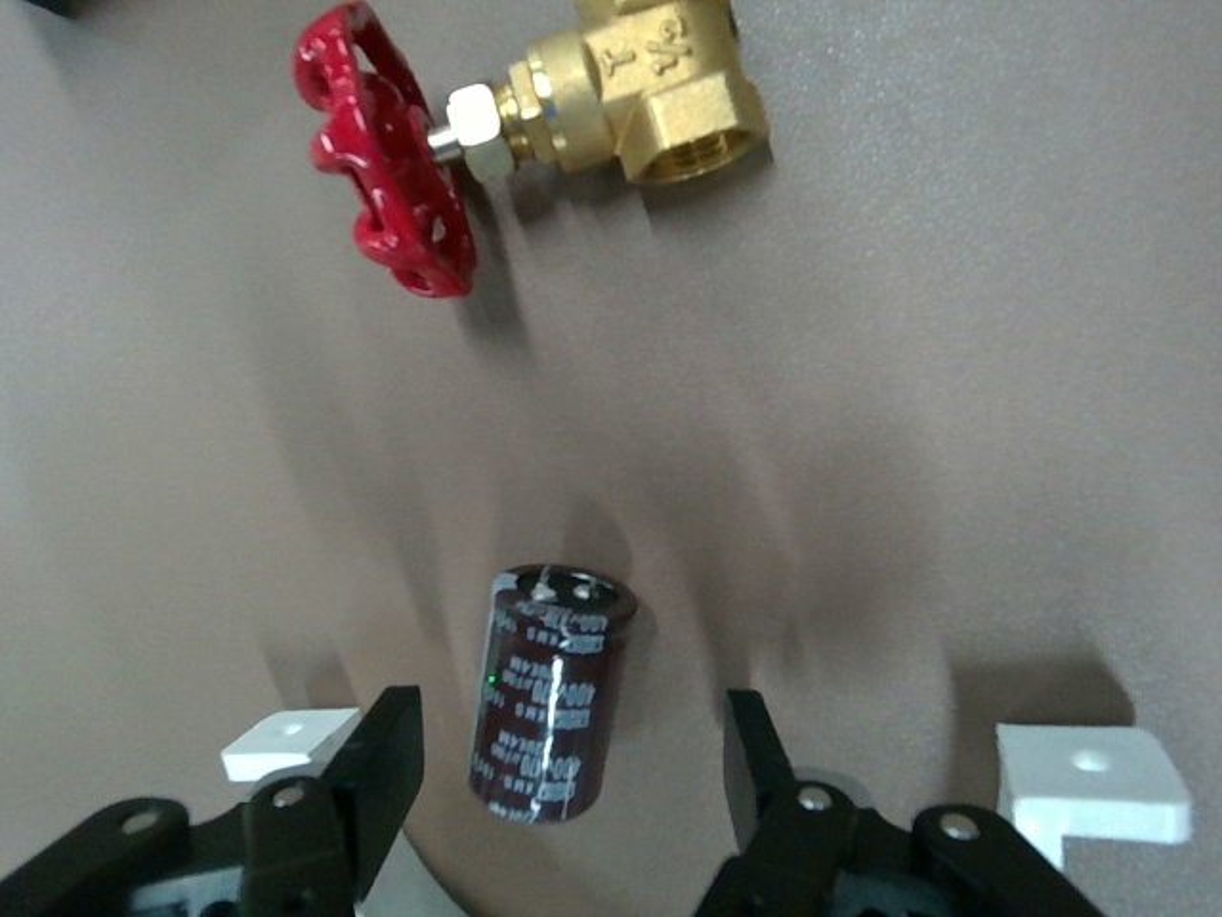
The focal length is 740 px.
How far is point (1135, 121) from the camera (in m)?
0.122
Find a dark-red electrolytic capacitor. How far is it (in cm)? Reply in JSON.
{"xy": [554, 700], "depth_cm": 14.6}
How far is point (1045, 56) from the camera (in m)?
0.124
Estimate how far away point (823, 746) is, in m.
0.158
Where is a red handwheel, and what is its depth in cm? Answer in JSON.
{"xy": [392, 169], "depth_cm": 12.2}
